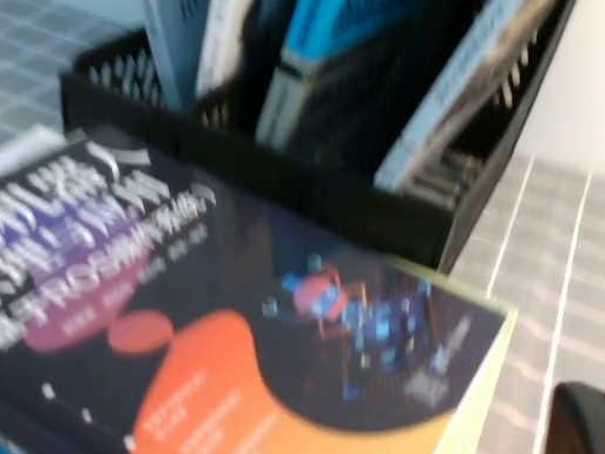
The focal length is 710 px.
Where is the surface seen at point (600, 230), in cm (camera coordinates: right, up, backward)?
(23.4, -0.3, -56.0)

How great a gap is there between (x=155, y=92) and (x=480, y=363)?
32.8cm

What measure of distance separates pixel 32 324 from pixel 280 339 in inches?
3.83

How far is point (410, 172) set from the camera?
454 millimetres

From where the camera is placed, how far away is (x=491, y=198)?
57.5 centimetres

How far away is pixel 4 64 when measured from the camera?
1.943 ft

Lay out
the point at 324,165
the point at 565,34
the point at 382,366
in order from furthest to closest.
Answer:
the point at 565,34
the point at 324,165
the point at 382,366

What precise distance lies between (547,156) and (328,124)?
22.6cm

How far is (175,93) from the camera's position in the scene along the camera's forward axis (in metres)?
0.492

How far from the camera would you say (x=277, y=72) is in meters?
0.438

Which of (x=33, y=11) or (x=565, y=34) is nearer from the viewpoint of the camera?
(x=565, y=34)

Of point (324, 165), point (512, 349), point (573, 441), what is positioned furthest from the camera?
point (512, 349)

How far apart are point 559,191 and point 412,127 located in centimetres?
25.7

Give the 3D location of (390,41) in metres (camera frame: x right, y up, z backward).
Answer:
(0.065, 0.137, -0.530)

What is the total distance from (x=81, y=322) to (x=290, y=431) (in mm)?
95

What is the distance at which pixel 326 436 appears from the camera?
10.17 inches

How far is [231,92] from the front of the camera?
458 millimetres

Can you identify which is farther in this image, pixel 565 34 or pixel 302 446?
pixel 565 34

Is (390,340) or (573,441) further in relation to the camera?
(390,340)

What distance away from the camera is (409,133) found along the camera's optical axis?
1.296ft

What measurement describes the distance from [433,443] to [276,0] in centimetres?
31.6

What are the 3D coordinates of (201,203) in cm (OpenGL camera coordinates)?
(-5.1, 1.2, -36.3)

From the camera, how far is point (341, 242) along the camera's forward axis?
35.4 centimetres
